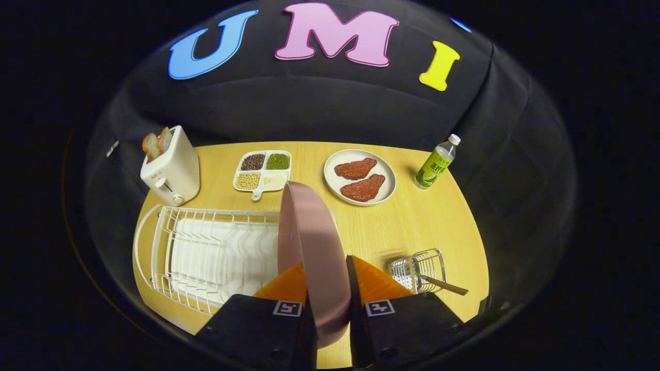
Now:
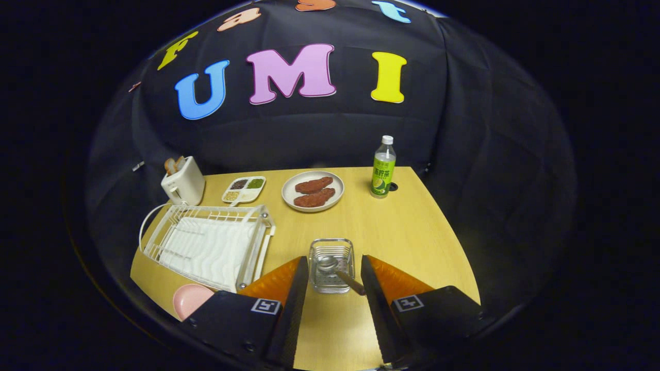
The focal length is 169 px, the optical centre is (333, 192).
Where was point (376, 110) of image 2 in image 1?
[419, 92]
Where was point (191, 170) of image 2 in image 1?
[181, 148]
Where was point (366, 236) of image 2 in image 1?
[421, 234]
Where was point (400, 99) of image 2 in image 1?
[443, 87]
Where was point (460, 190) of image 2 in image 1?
[469, 181]
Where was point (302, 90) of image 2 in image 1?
[350, 54]
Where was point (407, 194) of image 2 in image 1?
[441, 184]
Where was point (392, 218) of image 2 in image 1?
[437, 213]
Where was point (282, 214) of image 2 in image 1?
[331, 208]
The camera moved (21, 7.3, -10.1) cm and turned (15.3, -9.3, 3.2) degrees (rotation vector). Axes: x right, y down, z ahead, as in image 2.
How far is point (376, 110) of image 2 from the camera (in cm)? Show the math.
Match in image 1: (419, 92)
Lens distortion: too large to triangulate
Depth by eye ≈ 62.8 cm
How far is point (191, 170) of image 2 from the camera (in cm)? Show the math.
Match in image 1: (181, 148)
Lens distortion: too large to triangulate
Depth by eye ≈ 47.5 cm
